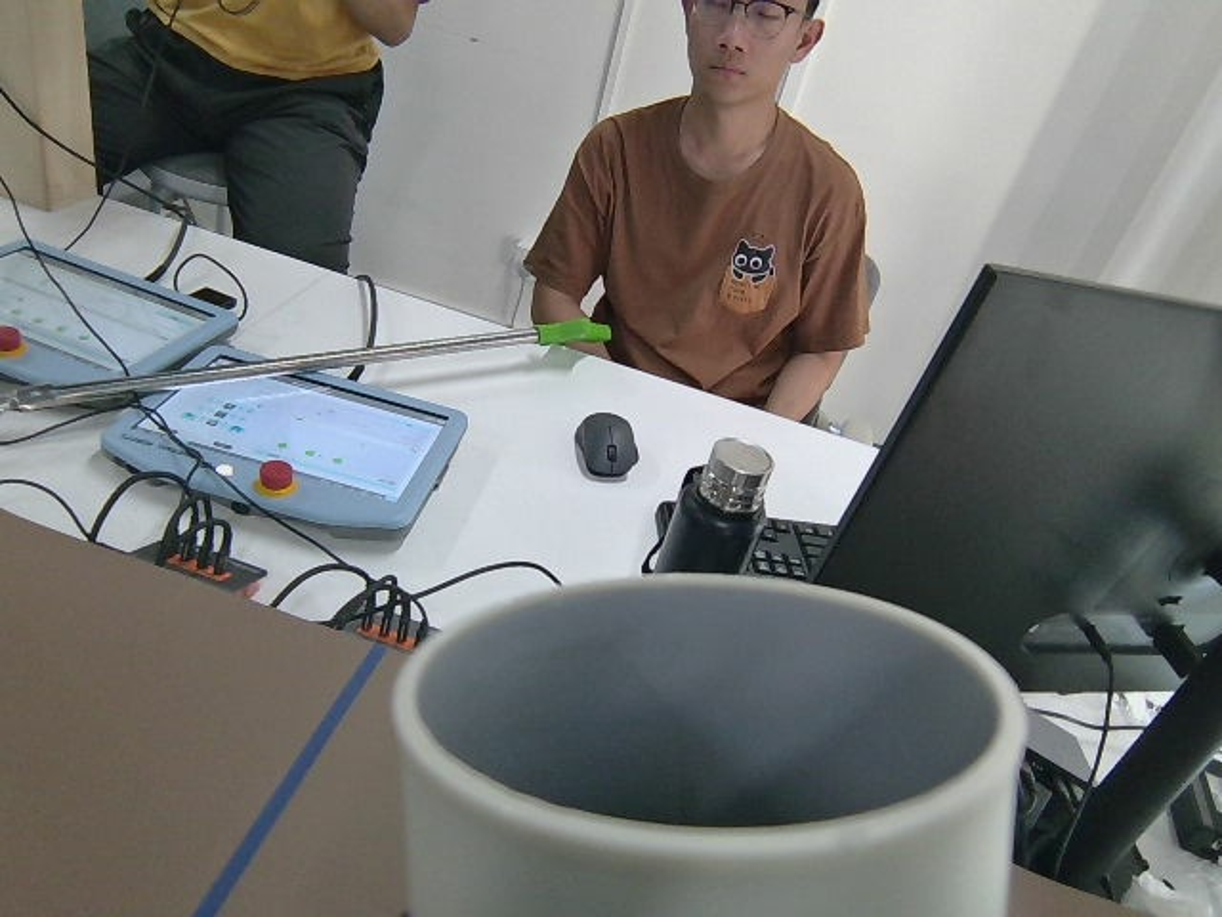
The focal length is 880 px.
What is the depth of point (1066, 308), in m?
0.448
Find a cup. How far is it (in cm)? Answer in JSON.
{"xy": [676, 744], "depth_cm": 15.8}
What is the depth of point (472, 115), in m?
2.342
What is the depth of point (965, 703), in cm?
12.3
